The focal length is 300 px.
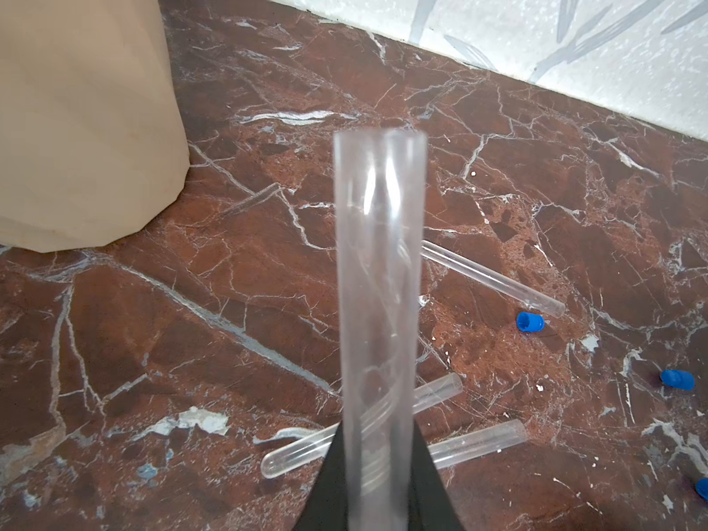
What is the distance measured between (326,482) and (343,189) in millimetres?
59

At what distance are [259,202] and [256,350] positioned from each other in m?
0.125

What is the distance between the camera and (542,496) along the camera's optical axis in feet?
0.702

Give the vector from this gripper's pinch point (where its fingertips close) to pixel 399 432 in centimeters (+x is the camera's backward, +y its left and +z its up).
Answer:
(2.6, -0.3, 1.3)

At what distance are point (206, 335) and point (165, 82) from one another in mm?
162

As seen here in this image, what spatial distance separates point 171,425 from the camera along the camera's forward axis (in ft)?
0.671

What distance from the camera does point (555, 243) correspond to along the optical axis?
12.35 inches

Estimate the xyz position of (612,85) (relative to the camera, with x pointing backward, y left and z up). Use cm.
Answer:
(-44.9, -42.2, 27.5)

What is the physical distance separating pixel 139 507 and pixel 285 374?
103 mm

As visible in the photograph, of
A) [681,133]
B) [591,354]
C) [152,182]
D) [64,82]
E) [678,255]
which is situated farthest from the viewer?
[681,133]

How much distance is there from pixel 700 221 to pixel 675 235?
0.067 m

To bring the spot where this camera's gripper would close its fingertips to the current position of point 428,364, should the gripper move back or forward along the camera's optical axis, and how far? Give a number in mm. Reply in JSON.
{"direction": "forward", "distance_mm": 147}

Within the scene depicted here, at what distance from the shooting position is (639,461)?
233 mm

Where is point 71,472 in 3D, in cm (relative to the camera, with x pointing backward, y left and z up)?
(-18.9, 16.4, -11.3)

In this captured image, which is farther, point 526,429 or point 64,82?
point 526,429

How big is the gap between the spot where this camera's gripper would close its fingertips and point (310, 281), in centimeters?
17.1

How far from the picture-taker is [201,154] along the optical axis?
0.292 metres

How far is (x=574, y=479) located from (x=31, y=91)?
39.0 cm

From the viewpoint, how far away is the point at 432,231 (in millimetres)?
295

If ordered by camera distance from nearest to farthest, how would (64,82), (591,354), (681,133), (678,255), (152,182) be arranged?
(64,82) → (152,182) → (591,354) → (678,255) → (681,133)

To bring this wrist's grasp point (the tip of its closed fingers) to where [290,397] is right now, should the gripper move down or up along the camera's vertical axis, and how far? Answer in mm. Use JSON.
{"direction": "down", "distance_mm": 39}

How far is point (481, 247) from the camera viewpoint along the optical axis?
0.296 m

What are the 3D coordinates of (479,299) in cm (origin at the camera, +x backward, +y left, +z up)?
(-27.3, -11.8, -3.0)

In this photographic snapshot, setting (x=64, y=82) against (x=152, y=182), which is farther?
(x=152, y=182)

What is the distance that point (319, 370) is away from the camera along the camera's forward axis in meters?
0.229

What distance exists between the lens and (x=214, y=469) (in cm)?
19.8

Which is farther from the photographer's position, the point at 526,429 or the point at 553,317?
the point at 553,317
